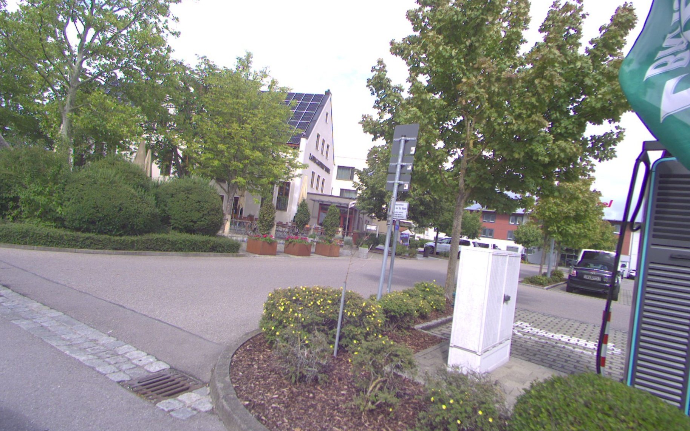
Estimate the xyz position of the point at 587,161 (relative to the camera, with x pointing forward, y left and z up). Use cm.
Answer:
(800, -513, 109)

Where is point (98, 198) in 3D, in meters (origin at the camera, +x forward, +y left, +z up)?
(9.01, 5.99, 0.41)

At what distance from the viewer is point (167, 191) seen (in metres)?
11.4

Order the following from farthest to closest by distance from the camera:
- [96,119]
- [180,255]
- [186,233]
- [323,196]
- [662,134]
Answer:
[323,196] > [96,119] > [186,233] > [180,255] > [662,134]

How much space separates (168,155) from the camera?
28.0m

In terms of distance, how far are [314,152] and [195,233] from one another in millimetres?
24310

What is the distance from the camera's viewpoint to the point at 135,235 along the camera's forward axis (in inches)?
393

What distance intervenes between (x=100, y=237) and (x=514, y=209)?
31.9ft

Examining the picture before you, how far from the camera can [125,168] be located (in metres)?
10.3

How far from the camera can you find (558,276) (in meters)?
18.7

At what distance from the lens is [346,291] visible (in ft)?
27.5

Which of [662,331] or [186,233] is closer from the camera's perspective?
[662,331]

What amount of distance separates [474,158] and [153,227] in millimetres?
8526

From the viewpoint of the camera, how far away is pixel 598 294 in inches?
619

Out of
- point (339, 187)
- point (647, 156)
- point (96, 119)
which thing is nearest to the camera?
point (647, 156)

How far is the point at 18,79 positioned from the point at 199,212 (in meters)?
21.5

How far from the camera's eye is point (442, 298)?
7.53 m

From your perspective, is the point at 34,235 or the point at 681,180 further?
the point at 34,235

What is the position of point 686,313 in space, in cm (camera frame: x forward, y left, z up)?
(307, -280, -77)

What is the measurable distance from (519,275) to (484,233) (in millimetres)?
73848

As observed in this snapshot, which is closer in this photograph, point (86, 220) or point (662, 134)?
point (662, 134)

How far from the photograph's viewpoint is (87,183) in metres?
9.04

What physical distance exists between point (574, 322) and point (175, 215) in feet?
35.5
